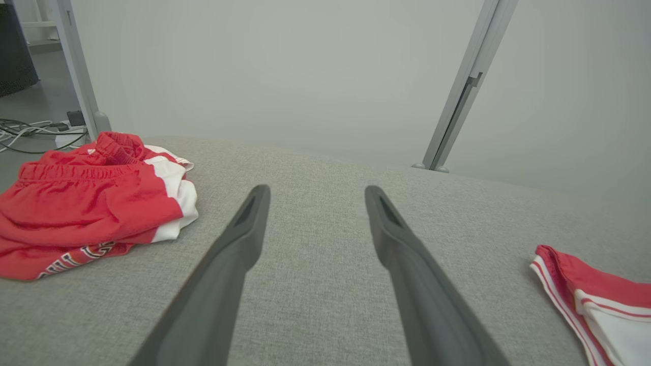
When point (302, 210) and point (153, 148) are compared by distance to the camera, the closer is point (302, 210).
The z-distance from the camera to point (214, 94) is 0.667 metres.
Seen from the camera, point (590, 170) lies at a depth of 0.670 metres.
